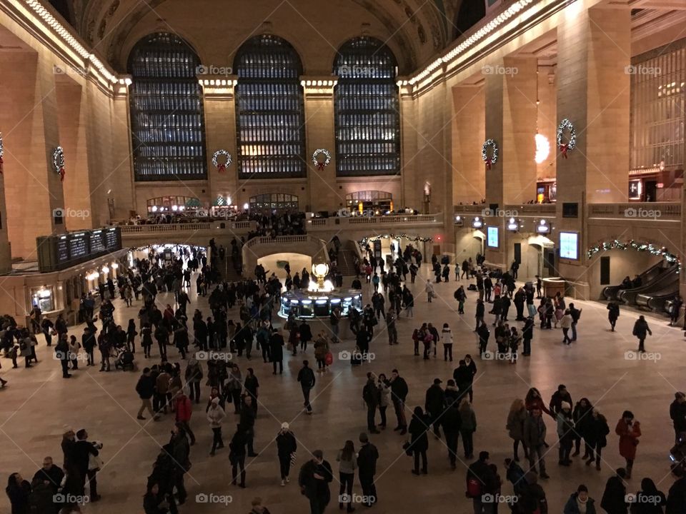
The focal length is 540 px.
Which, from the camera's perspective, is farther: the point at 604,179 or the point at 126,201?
the point at 126,201

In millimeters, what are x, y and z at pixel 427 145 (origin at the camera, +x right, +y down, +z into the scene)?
(6223, -8218, 39938)

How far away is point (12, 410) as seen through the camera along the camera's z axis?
11.2m

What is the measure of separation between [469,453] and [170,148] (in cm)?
3784

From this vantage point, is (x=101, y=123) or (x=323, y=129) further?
(x=323, y=129)

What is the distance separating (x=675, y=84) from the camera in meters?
27.0

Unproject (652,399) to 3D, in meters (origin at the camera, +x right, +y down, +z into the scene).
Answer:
(6.06, 2.79, 10.65)

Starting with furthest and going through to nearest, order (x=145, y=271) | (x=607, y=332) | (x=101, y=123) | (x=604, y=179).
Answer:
1. (x=101, y=123)
2. (x=145, y=271)
3. (x=604, y=179)
4. (x=607, y=332)

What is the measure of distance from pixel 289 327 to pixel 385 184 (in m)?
30.9

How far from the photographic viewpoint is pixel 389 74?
43.2 m

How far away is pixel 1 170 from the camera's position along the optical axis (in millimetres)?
19766

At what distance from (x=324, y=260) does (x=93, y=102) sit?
1775cm

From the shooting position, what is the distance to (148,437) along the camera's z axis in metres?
9.67

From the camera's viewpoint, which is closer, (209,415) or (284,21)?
(209,415)

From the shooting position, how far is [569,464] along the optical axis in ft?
26.9

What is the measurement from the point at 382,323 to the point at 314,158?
26.8 m

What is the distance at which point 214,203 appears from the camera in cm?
4125

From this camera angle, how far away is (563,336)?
15.7 metres

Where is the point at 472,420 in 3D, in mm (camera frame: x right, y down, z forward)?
(2014, 2546, 8438)

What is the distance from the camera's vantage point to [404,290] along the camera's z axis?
752 inches

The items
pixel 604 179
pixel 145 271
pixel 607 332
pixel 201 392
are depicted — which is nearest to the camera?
pixel 201 392

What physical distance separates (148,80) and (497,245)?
28302 millimetres

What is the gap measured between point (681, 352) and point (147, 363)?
13.8 m
